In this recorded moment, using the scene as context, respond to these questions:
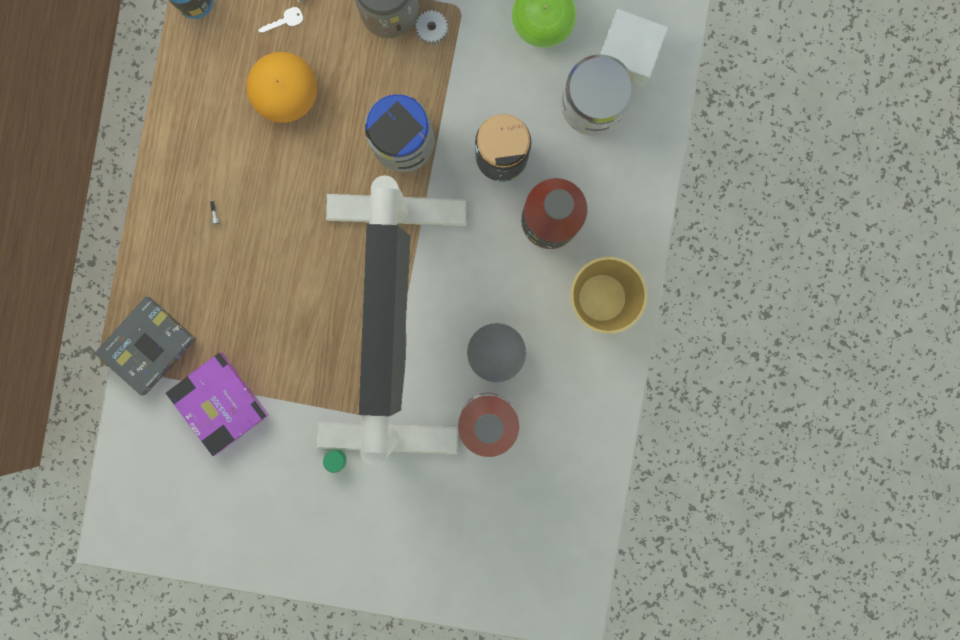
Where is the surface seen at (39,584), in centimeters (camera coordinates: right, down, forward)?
(-76.3, 45.8, 266.4)

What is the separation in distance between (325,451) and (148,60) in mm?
1174

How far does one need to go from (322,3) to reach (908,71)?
1.305m

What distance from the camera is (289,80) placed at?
1692 mm

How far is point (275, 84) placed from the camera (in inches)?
66.55

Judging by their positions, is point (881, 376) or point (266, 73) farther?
point (881, 376)

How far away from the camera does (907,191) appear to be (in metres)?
2.676

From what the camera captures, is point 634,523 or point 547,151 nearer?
point 547,151

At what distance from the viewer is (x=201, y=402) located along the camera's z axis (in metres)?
1.729

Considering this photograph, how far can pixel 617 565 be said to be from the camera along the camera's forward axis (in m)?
2.664

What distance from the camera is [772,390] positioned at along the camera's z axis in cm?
267.0

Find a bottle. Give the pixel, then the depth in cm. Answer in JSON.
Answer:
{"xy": [553, 213], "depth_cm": 156.0}

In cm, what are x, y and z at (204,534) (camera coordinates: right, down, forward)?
(-31.4, 24.5, 175.4)

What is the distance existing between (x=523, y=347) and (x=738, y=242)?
105.7cm

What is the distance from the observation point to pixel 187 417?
1729 millimetres

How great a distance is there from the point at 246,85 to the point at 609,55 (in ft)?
1.332

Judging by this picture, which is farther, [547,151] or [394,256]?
[547,151]

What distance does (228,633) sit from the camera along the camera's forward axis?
8.734 feet
